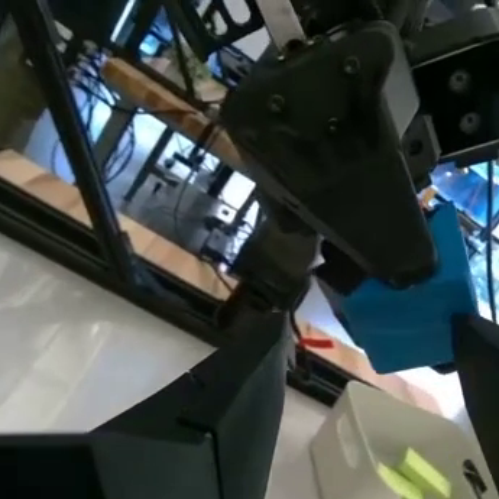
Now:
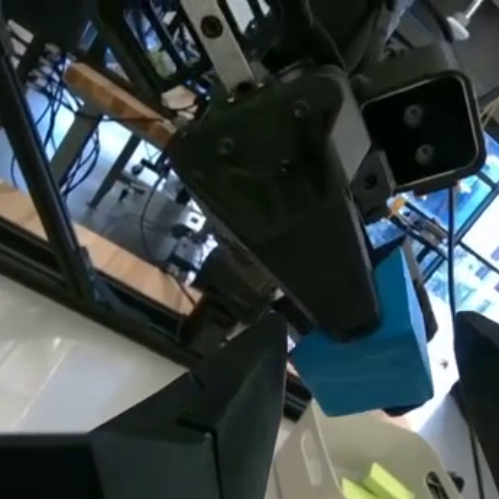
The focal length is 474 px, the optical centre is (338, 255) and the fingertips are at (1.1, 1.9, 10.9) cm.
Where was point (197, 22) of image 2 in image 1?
out of view
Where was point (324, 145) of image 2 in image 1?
[376, 100]
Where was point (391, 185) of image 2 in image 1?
[436, 153]
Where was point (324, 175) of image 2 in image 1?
[375, 130]
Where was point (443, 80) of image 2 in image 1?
[492, 44]
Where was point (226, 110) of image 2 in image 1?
[276, 69]
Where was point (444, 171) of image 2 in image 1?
[489, 140]
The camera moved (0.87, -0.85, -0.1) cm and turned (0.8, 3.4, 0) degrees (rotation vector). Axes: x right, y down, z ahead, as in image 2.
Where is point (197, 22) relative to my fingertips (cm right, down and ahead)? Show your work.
Match in image 1: out of view, so can't triangulate
Depth by eye ~ 13.0 cm
Right of the camera = (x - centre x) * depth / focal length = (197 - 338) * 13.0 / 474 = -3.9 cm
Down from the camera = (y - centre y) * depth / focal length = (22 - 255) * 13.0 / 474 = -6.4 cm
Offset = (right, down, depth) - fingertips = (-3.9, -6.4, 13.0) - (1.1, 1.9, 10.9) = (-5.0, -8.3, 2.1) cm
Between the fingers? no
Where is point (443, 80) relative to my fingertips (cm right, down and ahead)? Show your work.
Match in image 1: (492, 44)
Lens distortion: small
Without the rotation = (492, 44) rotated by (-0.8, -3.4, 0) degrees = (461, 55)
Disparity in y = 55 - 80 = -25 px
Pixels from centre = 55 - 255 = -200 px
Depth = (focal length * move down - pixels from centre * move ahead) / disparity = (474 * (-0.85) - (-200) * (-0.1)) / (-25) = (-402.9 - 20) / (-25) = -422.9 / (-25) = 16.9 cm
Right of the camera = (x - centre x) * depth / focal length = (443 - 338) * 16.9 / 474 = 3.7 cm
Down from the camera = (y - centre y) * depth / focal length = (80 - 255) * 16.9 / 474 = -6.2 cm
Offset = (right, down, depth) - fingertips = (3.7, -6.2, 16.9) - (1.1, 1.9, 10.9) = (2.6, -8.1, 6.0) cm
Between the fingers? no
